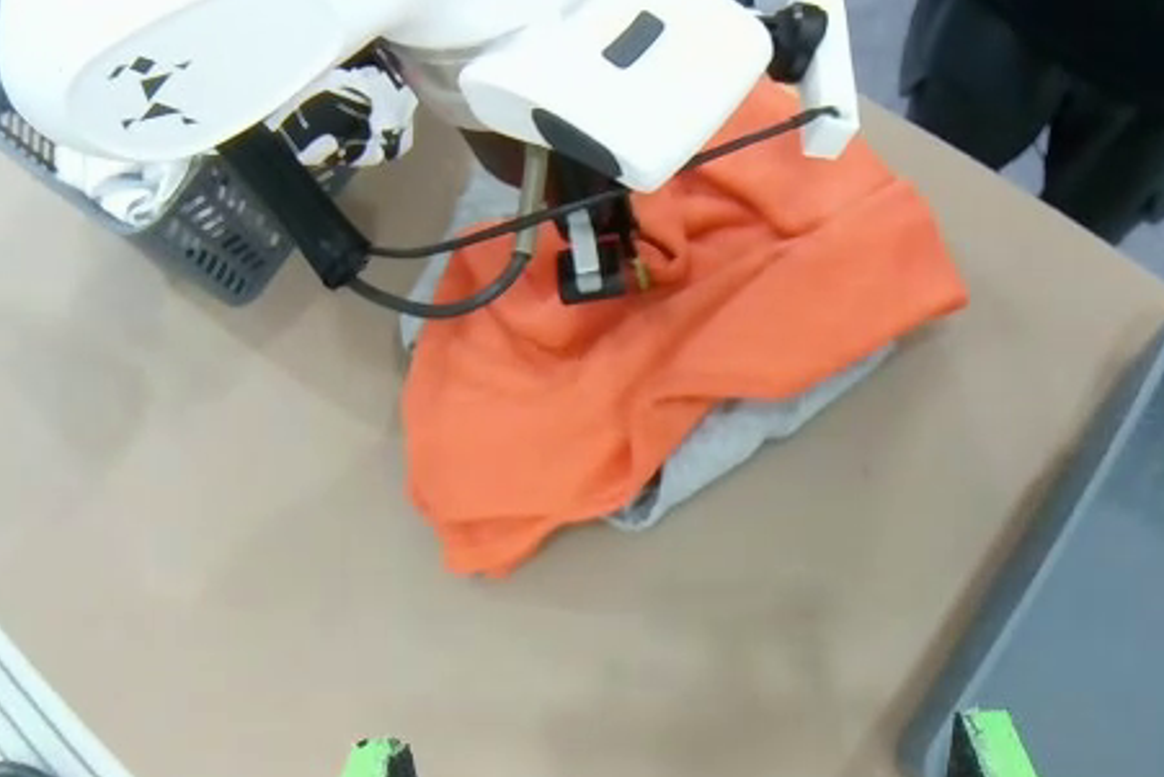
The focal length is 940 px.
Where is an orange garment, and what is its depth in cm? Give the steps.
Pixel: (669, 344)
Edge pixels: (411, 495), (900, 178)
Size in the image = sqrt((900 - 411)**2 + (495 - 178)**2) = 583 px
Actual size ~ 29.4 cm
Distance = focal length * actual size / size in the image = 940 * 29.4 / 583 = 47.4 cm
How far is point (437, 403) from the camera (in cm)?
45.7
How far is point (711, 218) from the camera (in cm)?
48.3
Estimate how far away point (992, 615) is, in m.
0.423
